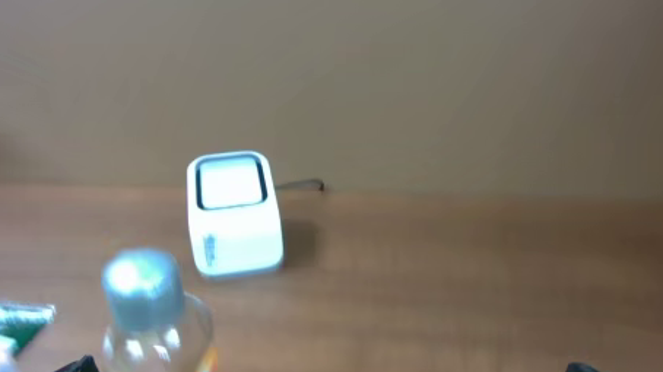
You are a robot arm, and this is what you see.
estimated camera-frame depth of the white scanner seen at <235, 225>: 0.46 m
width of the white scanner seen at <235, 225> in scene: 0.09 m
